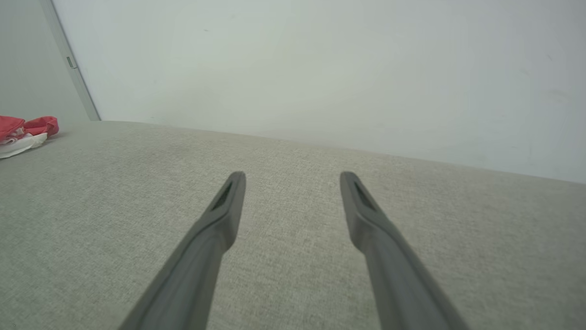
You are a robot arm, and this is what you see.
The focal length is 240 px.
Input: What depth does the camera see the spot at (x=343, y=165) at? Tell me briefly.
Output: 29.5 cm.
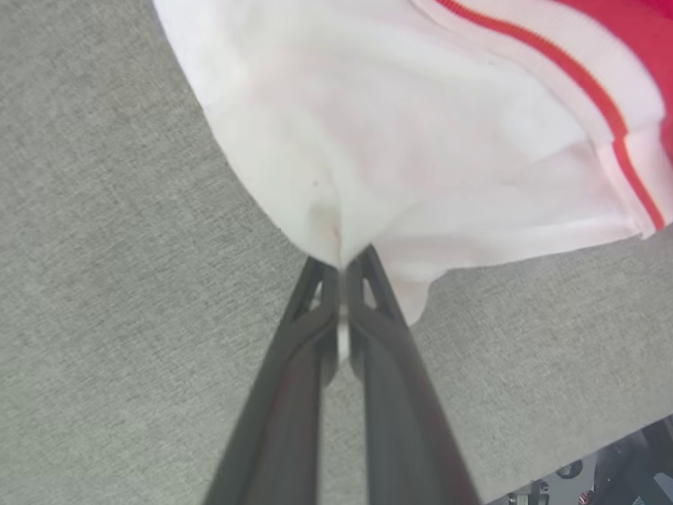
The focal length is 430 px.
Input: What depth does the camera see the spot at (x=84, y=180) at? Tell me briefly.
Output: 14.4 cm.
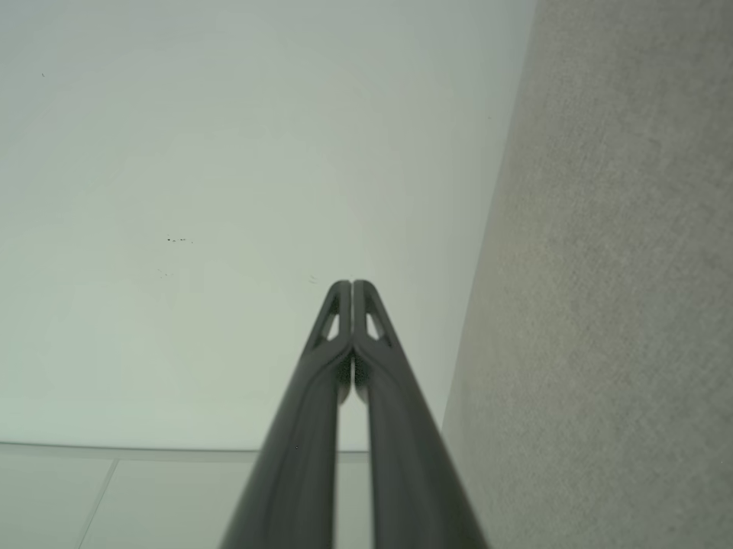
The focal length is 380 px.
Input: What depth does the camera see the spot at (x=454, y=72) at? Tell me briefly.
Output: 47.5 cm.
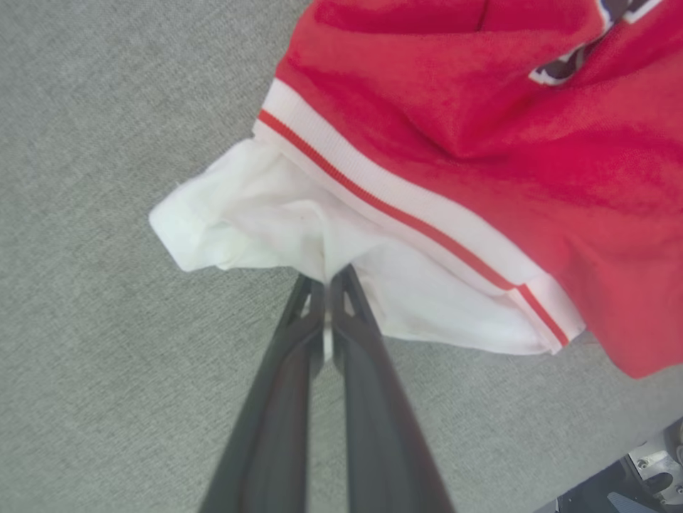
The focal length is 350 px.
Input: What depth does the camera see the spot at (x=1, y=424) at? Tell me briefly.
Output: 15.6 cm.
